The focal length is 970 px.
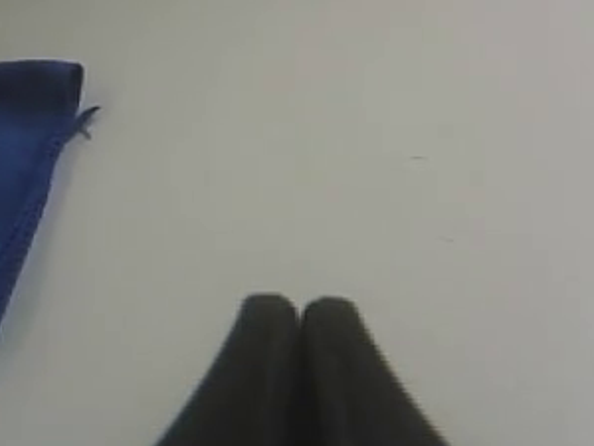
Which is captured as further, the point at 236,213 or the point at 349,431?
the point at 236,213

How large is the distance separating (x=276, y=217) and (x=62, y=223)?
8.7 cm

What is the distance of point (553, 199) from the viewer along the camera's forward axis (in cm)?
36.5

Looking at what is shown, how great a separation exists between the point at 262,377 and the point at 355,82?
0.354m

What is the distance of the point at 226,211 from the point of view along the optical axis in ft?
1.264

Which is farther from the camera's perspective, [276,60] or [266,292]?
[276,60]

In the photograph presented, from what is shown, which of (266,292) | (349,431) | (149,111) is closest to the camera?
(349,431)

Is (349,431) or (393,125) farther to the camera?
(393,125)

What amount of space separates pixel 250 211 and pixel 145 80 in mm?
118

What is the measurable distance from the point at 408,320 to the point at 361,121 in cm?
11.5

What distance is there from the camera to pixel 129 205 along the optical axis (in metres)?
0.395

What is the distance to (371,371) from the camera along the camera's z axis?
0.098 metres

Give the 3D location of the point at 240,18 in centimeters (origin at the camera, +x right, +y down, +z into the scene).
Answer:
(-2.9, -10.6, 49.8)

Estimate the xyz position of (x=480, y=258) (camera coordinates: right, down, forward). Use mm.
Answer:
(64, 12, 348)

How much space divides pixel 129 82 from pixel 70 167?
0.066m

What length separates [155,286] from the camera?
1.177 feet

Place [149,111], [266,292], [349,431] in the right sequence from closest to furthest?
1. [349,431]
2. [266,292]
3. [149,111]

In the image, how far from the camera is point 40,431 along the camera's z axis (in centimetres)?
31.8

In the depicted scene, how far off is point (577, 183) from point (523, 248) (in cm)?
4.1

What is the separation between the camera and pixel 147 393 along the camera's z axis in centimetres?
32.3

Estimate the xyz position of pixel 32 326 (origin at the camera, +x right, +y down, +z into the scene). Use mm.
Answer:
(-94, 36, 352)

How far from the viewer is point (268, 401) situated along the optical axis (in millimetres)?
93

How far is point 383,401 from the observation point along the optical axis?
94 mm
